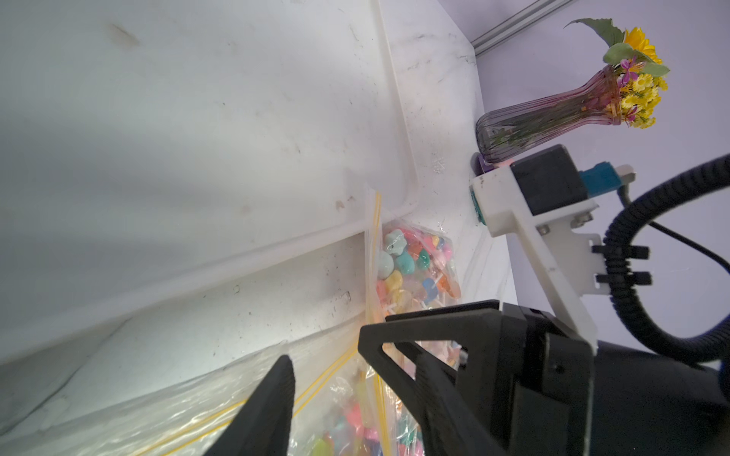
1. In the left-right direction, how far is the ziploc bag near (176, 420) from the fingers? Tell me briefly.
8.5 centimetres left or so.
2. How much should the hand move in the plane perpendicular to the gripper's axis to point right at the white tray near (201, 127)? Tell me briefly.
Just 8.9 centimetres left and 6.9 centimetres up.
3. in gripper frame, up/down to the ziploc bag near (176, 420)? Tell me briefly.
You need 4.2 centimetres down.
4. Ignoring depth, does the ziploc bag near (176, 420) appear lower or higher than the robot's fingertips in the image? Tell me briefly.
In the image, the ziploc bag near (176, 420) appears lower than the robot's fingertips.
